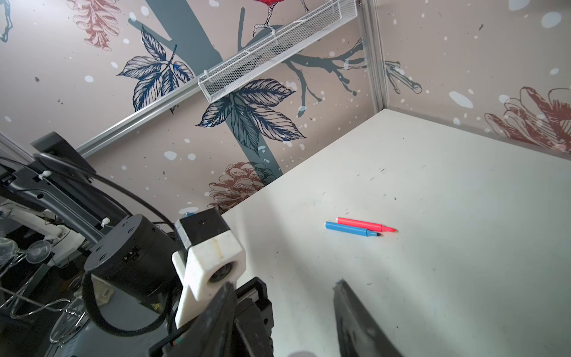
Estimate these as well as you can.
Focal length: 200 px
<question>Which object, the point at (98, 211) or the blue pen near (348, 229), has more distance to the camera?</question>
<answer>the blue pen near (348, 229)</answer>
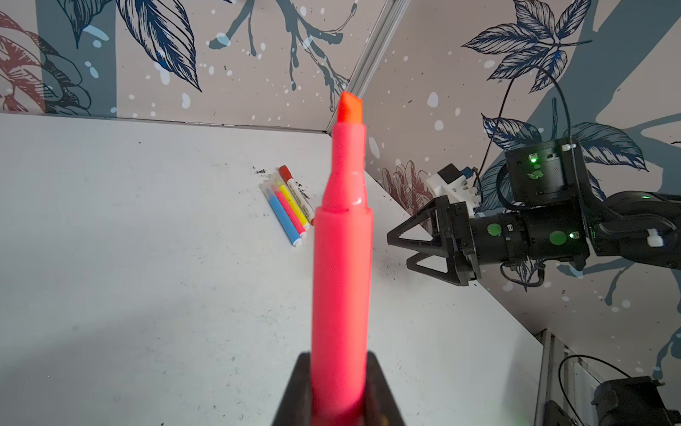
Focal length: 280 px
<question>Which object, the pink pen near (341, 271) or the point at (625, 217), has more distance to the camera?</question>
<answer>the point at (625, 217)</answer>
